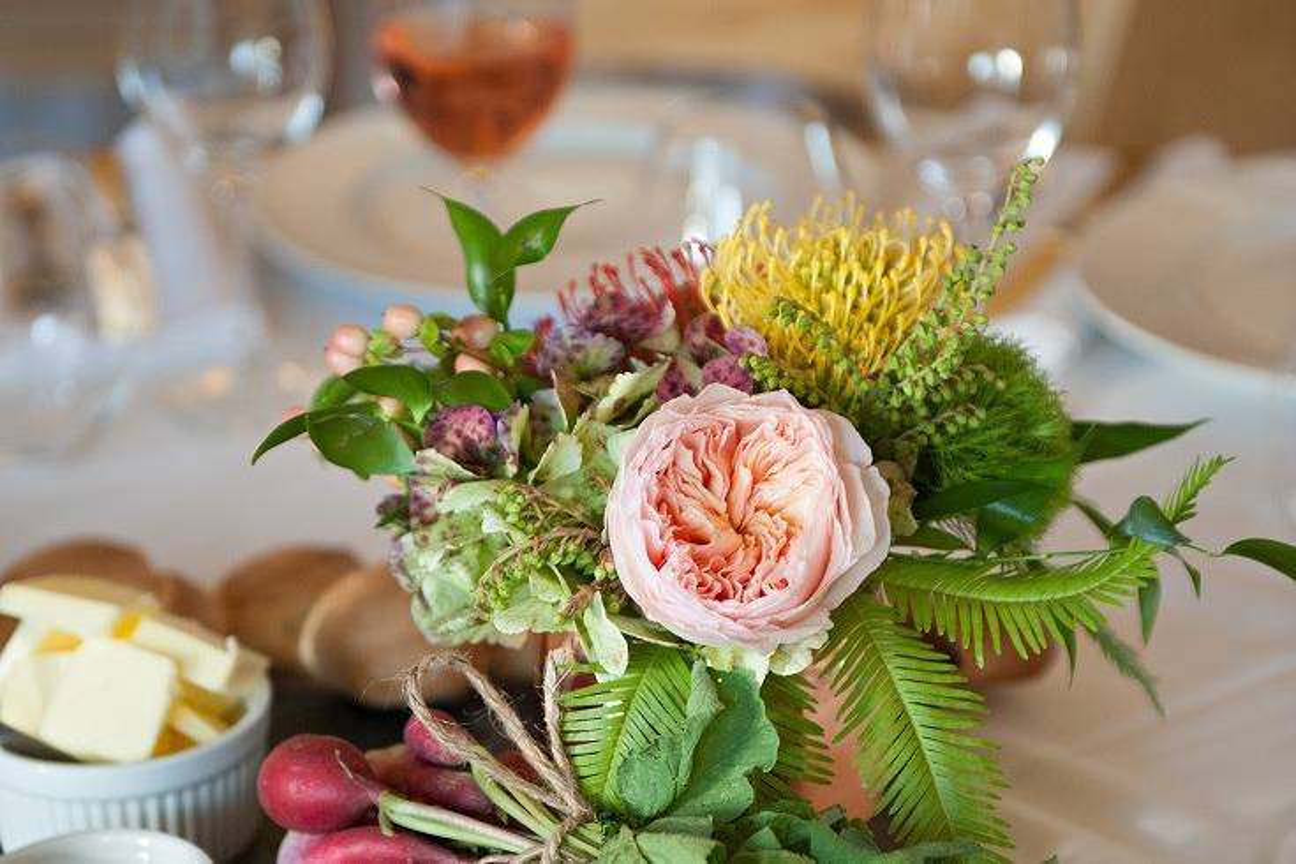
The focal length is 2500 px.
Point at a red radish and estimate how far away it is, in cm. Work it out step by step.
Position in the image: (429, 782)
Opposite edges: (365, 753), (494, 810)
Span in pixels = √((494 − 365)² + (810 − 753)²) = 141 px
Physical span ≈ 4.1 cm
Depth = focal length × physical span / span in pixels = 2500 × 4.1 / 141 = 72.7 cm
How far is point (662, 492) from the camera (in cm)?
66.5
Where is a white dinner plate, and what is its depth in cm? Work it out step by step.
Position in the image: (572, 157)
Opposite edges: (260, 231), (820, 152)
Span in pixels = √((820 − 260)² + (231 − 152)²) = 566 px
Physical span ≈ 27.6 cm
Depth = focal length × physical span / span in pixels = 2500 × 27.6 / 566 = 121.9 cm
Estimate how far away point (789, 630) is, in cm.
66.0
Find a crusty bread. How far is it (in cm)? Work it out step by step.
Position in the image: (371, 640)
Opposite edges: (314, 605), (457, 699)
Span in pixels = √((457 − 314)² + (699 − 605)²) = 171 px
Physical span ≈ 5.6 cm
Depth = focal length × physical span / span in pixels = 2500 × 5.6 / 171 = 81.9 cm
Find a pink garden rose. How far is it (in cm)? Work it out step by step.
Position in the image: (744, 519)
Opposite edges: (607, 522), (886, 515)
Span in pixels = √((886 − 607)² + (522 − 515)²) = 279 px
Physical span ≈ 7.4 cm
Depth = focal length × physical span / span in pixels = 2500 × 7.4 / 279 = 66.3 cm
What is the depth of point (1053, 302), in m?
1.121
